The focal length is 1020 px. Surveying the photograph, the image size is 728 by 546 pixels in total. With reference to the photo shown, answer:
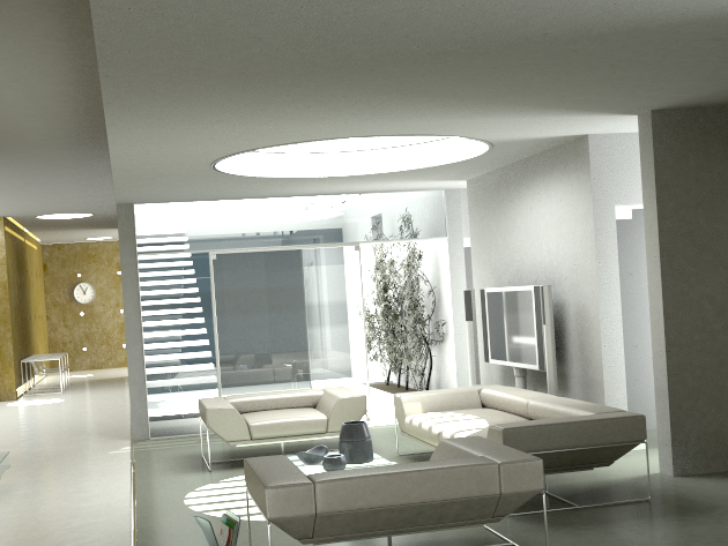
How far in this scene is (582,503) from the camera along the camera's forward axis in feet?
22.4

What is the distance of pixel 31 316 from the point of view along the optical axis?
2205cm

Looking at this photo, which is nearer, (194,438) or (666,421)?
(666,421)

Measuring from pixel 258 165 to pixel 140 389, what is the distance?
3.30 meters

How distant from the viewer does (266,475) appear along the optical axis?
5.36 m

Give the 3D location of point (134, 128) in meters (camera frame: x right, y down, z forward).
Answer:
(-1.53, -0.96, 6.84)

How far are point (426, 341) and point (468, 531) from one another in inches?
268

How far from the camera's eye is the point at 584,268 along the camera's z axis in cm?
884

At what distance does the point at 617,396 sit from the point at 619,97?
2780mm

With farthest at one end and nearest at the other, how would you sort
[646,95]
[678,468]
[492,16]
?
[678,468] → [646,95] → [492,16]

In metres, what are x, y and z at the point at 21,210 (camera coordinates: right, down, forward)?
(-5.85, -1.07, 17.40)

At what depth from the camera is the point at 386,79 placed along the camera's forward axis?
5.83 m

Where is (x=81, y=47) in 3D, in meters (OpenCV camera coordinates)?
(-1.93, -1.53, 7.00)

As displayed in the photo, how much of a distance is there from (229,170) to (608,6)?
540 centimetres

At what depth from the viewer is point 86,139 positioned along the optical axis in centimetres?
1067

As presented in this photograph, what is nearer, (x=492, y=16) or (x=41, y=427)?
(x=492, y=16)

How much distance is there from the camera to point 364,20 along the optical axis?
4.55 metres

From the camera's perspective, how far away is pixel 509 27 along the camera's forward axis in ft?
16.0

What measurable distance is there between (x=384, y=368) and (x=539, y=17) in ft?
35.2

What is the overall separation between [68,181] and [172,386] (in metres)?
3.92

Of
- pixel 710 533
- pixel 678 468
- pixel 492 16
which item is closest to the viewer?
pixel 492 16

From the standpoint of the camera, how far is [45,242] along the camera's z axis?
2564cm

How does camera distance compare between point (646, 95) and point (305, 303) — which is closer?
point (646, 95)
